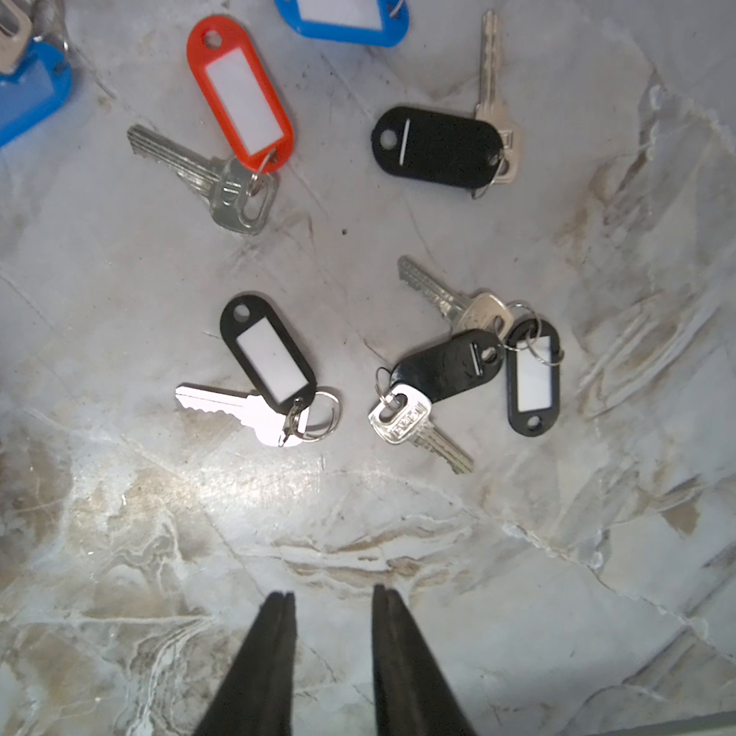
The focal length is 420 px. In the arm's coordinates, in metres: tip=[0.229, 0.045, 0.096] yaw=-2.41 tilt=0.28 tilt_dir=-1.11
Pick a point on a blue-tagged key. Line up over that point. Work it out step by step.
Blue-tagged key: pixel (4, 105)
Where the gripper would land: (322, 460)
Gap right in the image ≈ -0.104 m
Gap up in the image ≈ 0.120 m
Image right, in the arm's axes = (cos(yaw), sin(yaw)) = (cos(-2.41), sin(-2.41)) = (-0.744, -0.668)
Image up, in the arm's axes = (-sin(yaw), cos(yaw)) = (0.668, -0.744)
Move = gap right × image right + gap up × image up = -0.104 × (-0.744, -0.668) + 0.120 × (0.668, -0.744) = (0.158, -0.020) m
New position = tip + move = (0.229, 0.045) + (0.158, -0.020) = (0.387, 0.025) m
Distance to move = √(0.158² + (-0.020)²) = 0.159 m
Lined up before the move (within 0.02 m)? 0.159 ≥ 0.02, so no
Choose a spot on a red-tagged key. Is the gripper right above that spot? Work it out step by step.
Red-tagged key: pixel (225, 64)
Where the gripper would land: (322, 460)
Gap right in the image ≈ -0.033 m
Gap up in the image ≈ 0.136 m
Image right, in the arm's axes = (cos(yaw), sin(yaw)) = (cos(-2.41), sin(-2.41)) = (-0.744, -0.668)
Image up, in the arm's axes = (-sin(yaw), cos(yaw)) = (0.668, -0.744)
Move = gap right × image right + gap up × image up = -0.033 × (-0.744, -0.668) + 0.136 × (0.668, -0.744) = (0.115, -0.079) m
New position = tip + move = (0.229, 0.045) + (0.115, -0.079) = (0.344, -0.034) m
Distance to move = √(0.115² + (-0.079)²) = 0.140 m
Lined up (within 0.02 m)? 0.140 ≥ 0.02, so no
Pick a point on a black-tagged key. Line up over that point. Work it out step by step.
Black-tagged key: pixel (433, 147)
Where the gripper would land: (322, 460)
Gap right in the image ≈ 0.039 m
Gap up in the image ≈ 0.114 m
Image right, in the arm's axes = (cos(yaw), sin(yaw)) = (cos(-2.41), sin(-2.41)) = (-0.744, -0.668)
Image up, in the arm's axes = (-sin(yaw), cos(yaw)) = (0.668, -0.744)
Move = gap right × image right + gap up × image up = 0.039 × (-0.744, -0.668) + 0.114 × (0.668, -0.744) = (0.047, -0.111) m
New position = tip + move = (0.229, 0.045) + (0.047, -0.111) = (0.276, -0.066) m
Distance to move = √(0.047² + (-0.111)²) = 0.121 m
Lined up before the move (within 0.02 m)? 0.121 ≥ 0.02, so no
